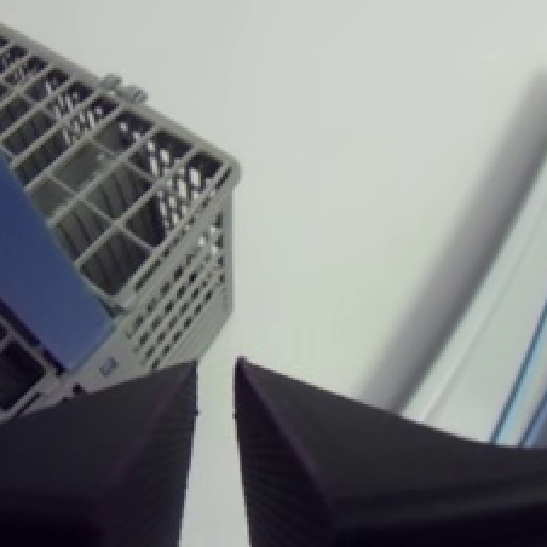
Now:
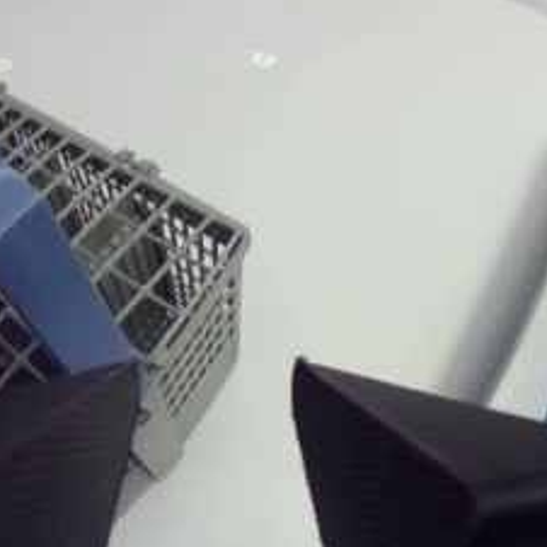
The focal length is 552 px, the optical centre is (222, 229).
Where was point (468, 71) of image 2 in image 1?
[456, 0]
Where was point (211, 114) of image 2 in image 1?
[190, 38]
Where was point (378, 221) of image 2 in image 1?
[356, 139]
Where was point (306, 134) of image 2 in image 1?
[285, 56]
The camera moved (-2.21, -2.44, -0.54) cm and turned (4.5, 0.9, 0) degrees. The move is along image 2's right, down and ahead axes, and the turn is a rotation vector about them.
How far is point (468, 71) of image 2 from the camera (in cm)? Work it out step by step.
Match in image 1: (456, 0)
Lens distortion: too large to triangulate
Depth ~ 43.6 cm
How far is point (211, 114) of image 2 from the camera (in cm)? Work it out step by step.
Match in image 1: (190, 38)
Lens distortion: too large to triangulate
Depth ~ 40.7 cm
